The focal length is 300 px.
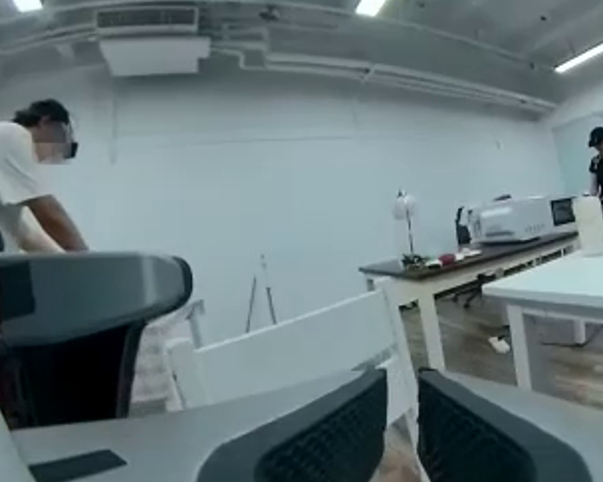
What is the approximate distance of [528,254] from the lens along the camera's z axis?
1209mm

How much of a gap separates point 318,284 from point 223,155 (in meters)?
1.60

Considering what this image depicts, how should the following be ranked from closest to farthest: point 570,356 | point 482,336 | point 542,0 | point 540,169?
point 570,356, point 482,336, point 542,0, point 540,169

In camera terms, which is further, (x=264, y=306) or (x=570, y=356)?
(x=264, y=306)

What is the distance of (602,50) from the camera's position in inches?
79.57

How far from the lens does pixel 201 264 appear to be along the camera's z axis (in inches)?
114.43

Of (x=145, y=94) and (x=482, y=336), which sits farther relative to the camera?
(x=145, y=94)

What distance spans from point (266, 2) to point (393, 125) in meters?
2.05

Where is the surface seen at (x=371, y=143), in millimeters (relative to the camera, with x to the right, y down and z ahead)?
(786, -1144, 3314)

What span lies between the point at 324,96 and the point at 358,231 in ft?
5.25

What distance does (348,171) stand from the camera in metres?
3.23

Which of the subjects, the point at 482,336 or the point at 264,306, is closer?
the point at 482,336

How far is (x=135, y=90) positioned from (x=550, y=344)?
4.18 meters

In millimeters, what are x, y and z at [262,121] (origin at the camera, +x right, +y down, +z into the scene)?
(-444, -1226, 3075)

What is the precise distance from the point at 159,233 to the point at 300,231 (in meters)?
1.34

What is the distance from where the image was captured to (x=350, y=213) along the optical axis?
3.21 m

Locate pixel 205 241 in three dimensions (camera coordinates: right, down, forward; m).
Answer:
(-0.910, 0.005, 2.921)

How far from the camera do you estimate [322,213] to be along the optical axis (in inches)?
123.91

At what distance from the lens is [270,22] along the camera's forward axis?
8.329 ft

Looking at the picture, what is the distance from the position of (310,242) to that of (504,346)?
2.05m

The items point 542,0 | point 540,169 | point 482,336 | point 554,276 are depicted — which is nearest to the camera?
point 554,276

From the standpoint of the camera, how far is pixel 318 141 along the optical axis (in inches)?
125.34

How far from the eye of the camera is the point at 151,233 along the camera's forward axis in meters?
2.84
